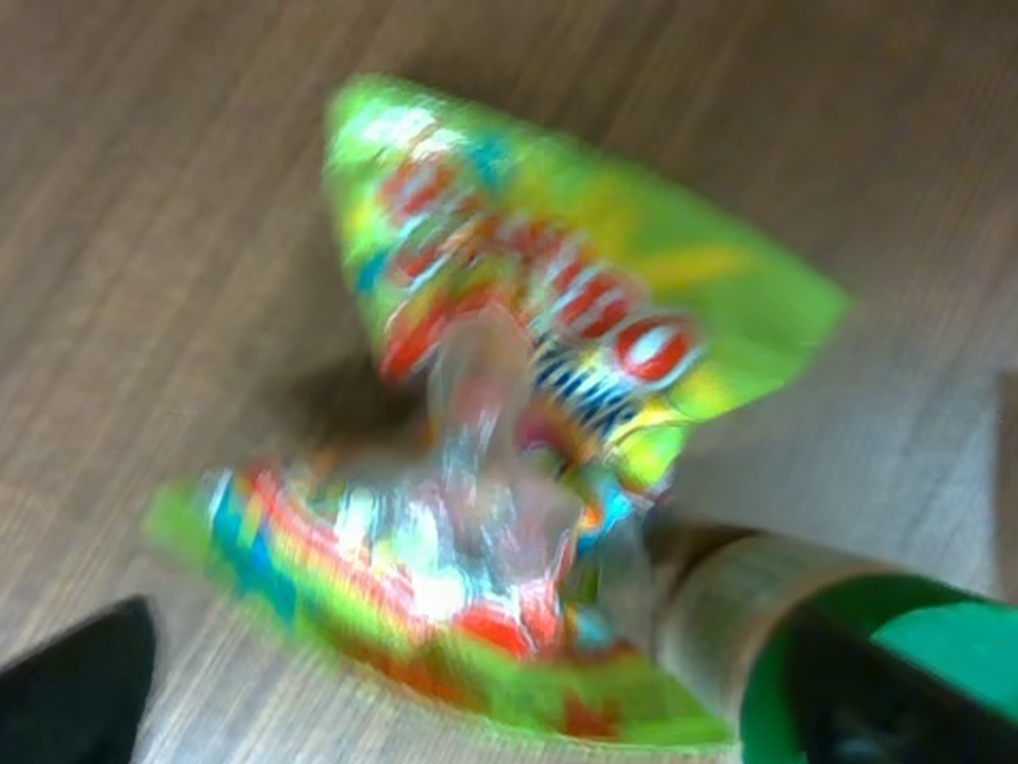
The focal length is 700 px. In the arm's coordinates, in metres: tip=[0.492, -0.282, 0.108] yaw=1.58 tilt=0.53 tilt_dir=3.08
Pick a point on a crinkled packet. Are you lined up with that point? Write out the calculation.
Crinkled packet: at (677, 316)
Going straight down, the gripper lands at: (457, 552)
Gap right in the image ≈ 0.061 m
Gap up in the image ≈ 0.061 m
Image right, in the arm's axes = (cos(yaw), sin(yaw)) = (cos(1.58), sin(1.58)) = (-0.009, 1.000)
Image up, in the arm's axes = (-sin(yaw), cos(yaw)) = (-1.000, -0.009)
Move = gap right * image right + gap up * image up = 0.061 * (-0.009, 1.000) + 0.061 * (-1.000, -0.009) = (-0.062, 0.060) m
Target = tip + move = (0.492, -0.282) + (-0.062, 0.060) = (0.430, -0.222) m
Distance to move = sqrt((-0.062)^2 + 0.060^2) = 0.086 m
Lined up (within 0.02 m)? 0.086 >= 0.02, so no
